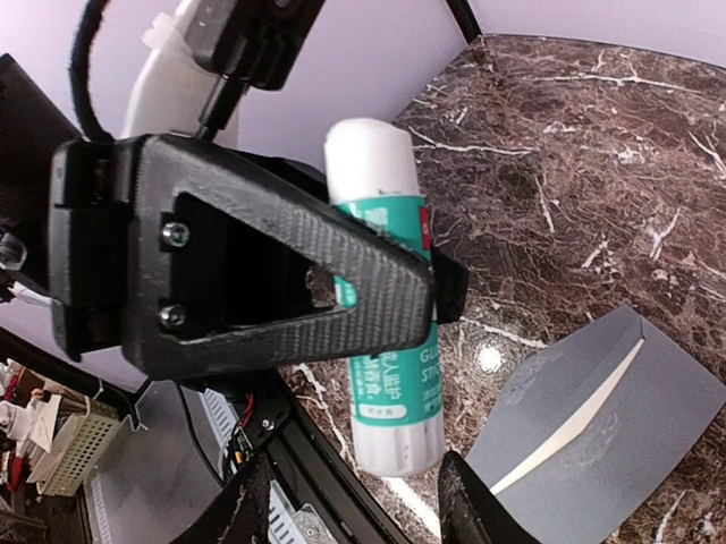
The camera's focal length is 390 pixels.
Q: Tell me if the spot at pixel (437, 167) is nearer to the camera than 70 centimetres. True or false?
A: true
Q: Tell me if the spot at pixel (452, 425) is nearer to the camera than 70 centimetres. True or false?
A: true
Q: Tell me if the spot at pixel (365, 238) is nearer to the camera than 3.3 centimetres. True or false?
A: false
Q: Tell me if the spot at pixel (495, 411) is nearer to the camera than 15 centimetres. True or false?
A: false
